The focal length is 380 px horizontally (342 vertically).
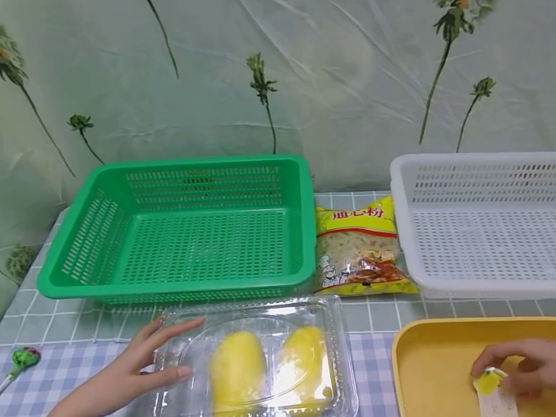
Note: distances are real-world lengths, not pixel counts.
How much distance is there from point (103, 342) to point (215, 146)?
382 millimetres

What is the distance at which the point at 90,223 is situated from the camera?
1.955 ft

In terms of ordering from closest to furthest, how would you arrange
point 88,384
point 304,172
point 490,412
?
point 88,384
point 490,412
point 304,172

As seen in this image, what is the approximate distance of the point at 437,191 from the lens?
62.8cm

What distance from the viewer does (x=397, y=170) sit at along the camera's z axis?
1.903 feet

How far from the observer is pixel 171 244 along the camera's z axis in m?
0.65

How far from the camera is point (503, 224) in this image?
607 mm

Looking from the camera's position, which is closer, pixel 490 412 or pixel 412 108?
pixel 490 412

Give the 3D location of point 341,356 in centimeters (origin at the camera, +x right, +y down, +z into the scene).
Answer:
(7.5, 19.6, 44.1)

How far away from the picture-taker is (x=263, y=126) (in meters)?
0.64

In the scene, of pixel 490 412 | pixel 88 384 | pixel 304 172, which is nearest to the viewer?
pixel 88 384

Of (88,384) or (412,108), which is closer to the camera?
(88,384)

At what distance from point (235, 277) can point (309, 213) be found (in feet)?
0.54

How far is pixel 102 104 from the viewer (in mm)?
622

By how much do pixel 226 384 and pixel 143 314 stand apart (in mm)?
197

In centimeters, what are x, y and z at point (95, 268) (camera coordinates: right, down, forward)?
(-26.7, 9.8, 57.9)

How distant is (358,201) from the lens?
0.68 meters

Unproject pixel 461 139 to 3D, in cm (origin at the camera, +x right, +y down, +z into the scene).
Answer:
(29.8, -12.5, 61.4)

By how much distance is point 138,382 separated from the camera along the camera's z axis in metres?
0.37

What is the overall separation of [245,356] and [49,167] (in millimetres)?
519

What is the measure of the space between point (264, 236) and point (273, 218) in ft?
0.14

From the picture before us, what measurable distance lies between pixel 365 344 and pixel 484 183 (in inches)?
13.99
